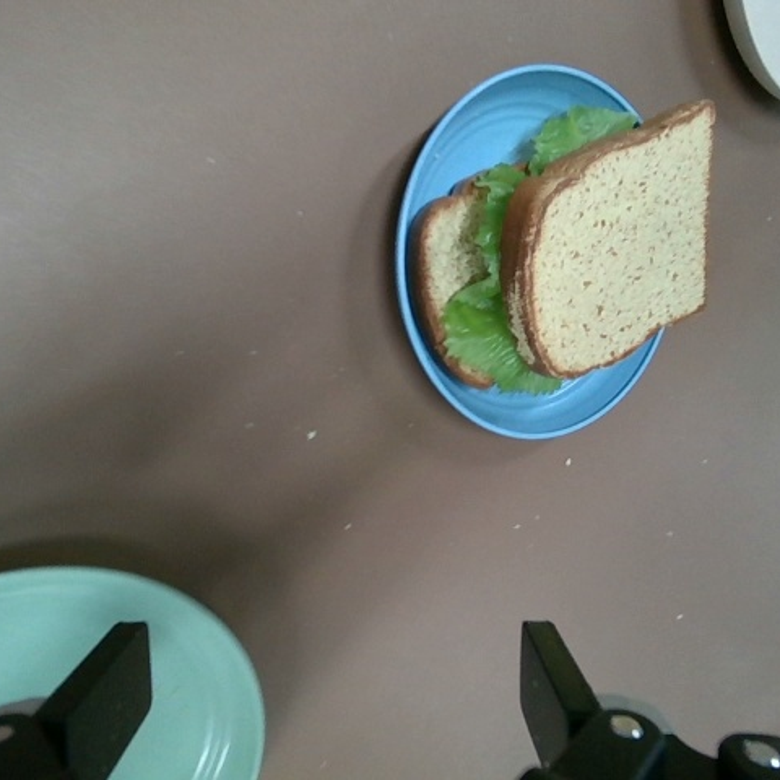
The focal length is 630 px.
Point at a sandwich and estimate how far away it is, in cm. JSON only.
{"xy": [558, 259], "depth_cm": 28.6}
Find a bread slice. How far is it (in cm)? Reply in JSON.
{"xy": [605, 234], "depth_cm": 29.9}
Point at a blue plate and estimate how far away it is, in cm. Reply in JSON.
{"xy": [486, 130], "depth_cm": 32.9}
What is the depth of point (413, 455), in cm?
35.0
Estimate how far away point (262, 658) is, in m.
0.325
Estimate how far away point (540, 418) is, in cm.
36.4
